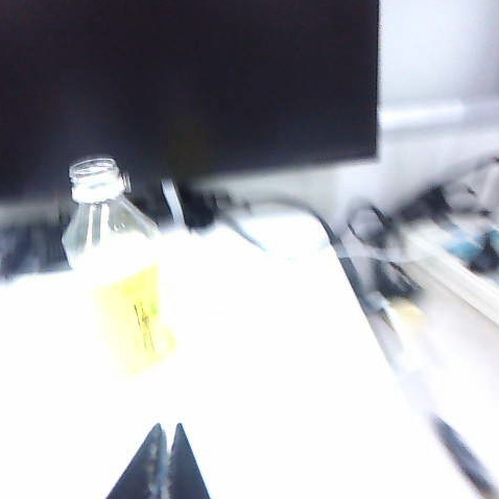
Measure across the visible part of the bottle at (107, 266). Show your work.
True span: about 5.2 cm
Endpoints: (81, 278), (157, 244)
Apparent span = sqrt((157 - 81)^2 + (278 - 244)^2) = 83 px
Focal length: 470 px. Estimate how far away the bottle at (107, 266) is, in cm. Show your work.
Distance = focal length * true span / apparent span = 470 * 5.2 / 83 = 29.4 cm
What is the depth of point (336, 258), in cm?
49.0
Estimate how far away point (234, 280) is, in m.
0.481
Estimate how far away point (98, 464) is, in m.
0.303
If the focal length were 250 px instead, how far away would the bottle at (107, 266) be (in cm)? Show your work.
Distance = focal length * true span / apparent span = 250 * 5.2 / 83 = 15.7 cm
